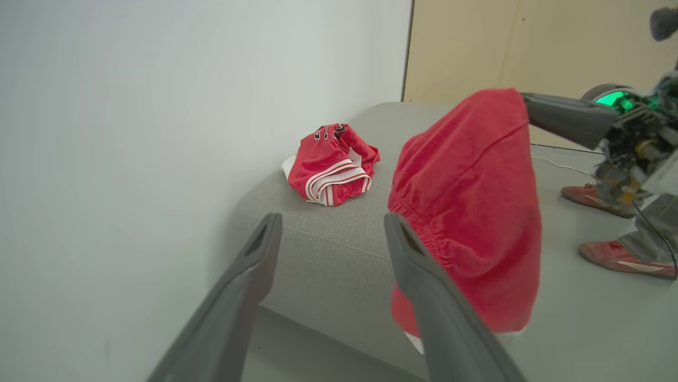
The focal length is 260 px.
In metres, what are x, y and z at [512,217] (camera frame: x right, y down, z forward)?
(0.113, 0.021, 0.170)

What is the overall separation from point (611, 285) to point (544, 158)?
1000mm

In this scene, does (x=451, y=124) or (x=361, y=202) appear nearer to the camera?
(x=451, y=124)

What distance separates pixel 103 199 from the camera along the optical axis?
35.5 centimetres

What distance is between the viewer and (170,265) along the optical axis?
1.580 feet

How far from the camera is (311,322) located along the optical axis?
499 millimetres

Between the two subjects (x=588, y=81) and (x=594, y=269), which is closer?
(x=594, y=269)

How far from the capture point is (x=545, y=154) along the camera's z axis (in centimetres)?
153.4

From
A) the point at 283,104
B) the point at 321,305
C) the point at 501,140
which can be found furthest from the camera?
the point at 283,104

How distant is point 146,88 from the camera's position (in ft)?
1.234

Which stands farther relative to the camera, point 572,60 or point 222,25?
point 572,60

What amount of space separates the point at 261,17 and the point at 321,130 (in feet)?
0.957

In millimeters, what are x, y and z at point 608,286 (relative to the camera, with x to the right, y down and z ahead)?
(799, 301, 735)

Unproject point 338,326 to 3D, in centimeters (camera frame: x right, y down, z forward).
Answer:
(-0.4, 25.3, 46.6)

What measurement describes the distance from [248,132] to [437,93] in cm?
133.1

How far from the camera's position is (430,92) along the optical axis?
61.88 inches

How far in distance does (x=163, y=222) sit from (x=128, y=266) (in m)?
0.084

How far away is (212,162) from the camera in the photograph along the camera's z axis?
0.517 metres

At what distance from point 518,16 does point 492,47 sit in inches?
6.96

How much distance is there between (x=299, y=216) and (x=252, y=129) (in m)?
0.264

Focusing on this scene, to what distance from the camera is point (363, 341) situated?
18.06 inches

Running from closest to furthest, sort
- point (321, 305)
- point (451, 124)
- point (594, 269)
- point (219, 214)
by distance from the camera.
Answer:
point (451, 124) → point (321, 305) → point (219, 214) → point (594, 269)

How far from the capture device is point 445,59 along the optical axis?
4.843 feet
